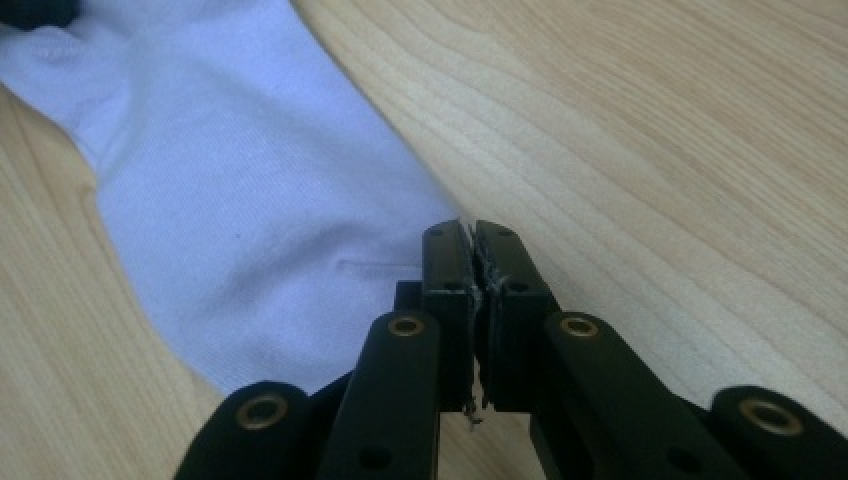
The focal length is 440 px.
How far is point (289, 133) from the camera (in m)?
0.111
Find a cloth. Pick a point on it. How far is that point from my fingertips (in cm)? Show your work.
Where the fingertips would meet: pixel (457, 265), depth ≈ 11.2 cm
Cloth: pixel (273, 201), depth ≈ 10.0 cm
Ahead = object depth - fingertip depth = 10.0 - 11.2 = -1.2 cm
Right of the fingertips ≈ -4.3 cm
Down from the fingertips ≈ -1.5 cm
Straight-line distance = √(ahead² + right² + down²) = √((-1.2)² + (-4.3)² + (-1.5)²) = 4.7 cm
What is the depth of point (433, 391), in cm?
5.7
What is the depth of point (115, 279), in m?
0.130
